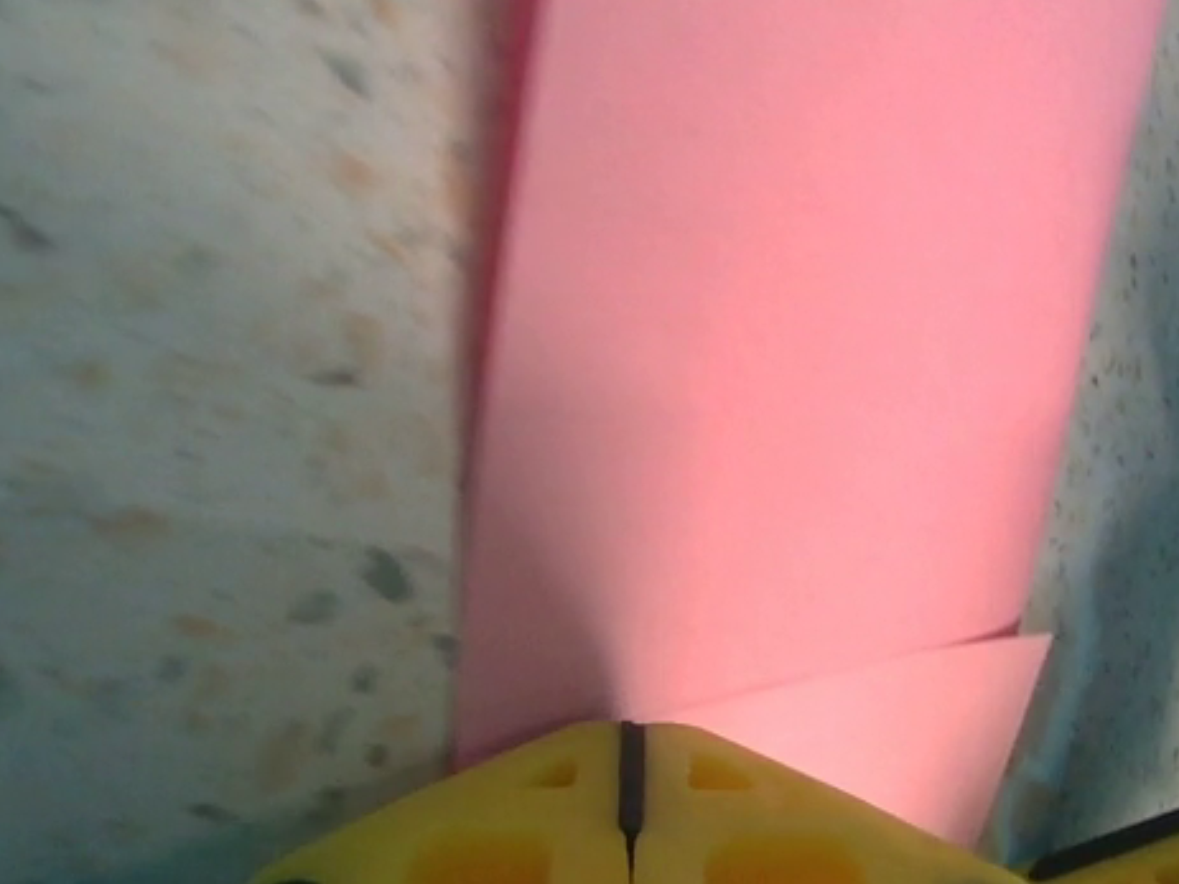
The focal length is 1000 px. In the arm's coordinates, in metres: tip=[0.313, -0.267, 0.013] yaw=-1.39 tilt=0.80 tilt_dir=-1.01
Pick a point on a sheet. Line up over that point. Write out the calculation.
Sheet: at (826, 263)
Spot straight below the gripper: (608, 762)
Gap right in the image: about 0.029 m
Gap up in the image: about 0.047 m
Image right, in the arm's axes = (cos(yaw), sin(yaw)) = (cos(-1.39), sin(-1.39)) = (0.180, -0.984)
Image up, in the arm's axes = (-sin(yaw), cos(yaw)) = (0.984, 0.180)
Move = gap right * image right + gap up * image up = 0.029 * (0.180, -0.984) + 0.047 * (0.984, 0.180) = (0.051, -0.020) m
New position = tip + move = (0.313, -0.267) + (0.051, -0.020) = (0.364, -0.287) m
Length of the move = sqrt(0.051^2 + (-0.020)^2) = 0.055 m
Already lined up (within 0.02 m)? 0.055 >= 0.02, so no
